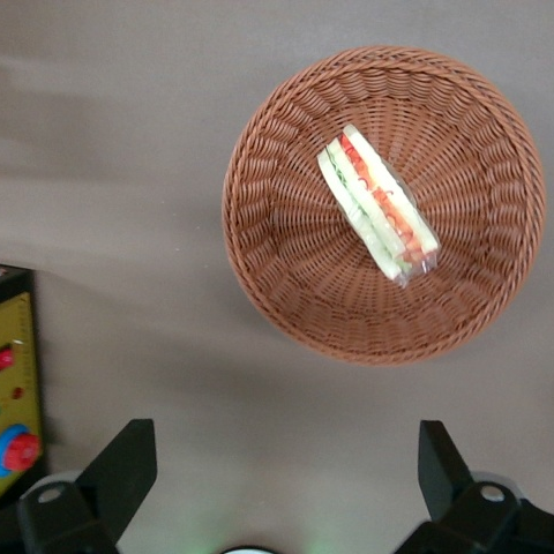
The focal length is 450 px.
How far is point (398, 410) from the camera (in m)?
0.54
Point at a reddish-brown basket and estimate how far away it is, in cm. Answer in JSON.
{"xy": [432, 115], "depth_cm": 41.7}
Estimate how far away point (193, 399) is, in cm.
55.6
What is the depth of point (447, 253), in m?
0.46
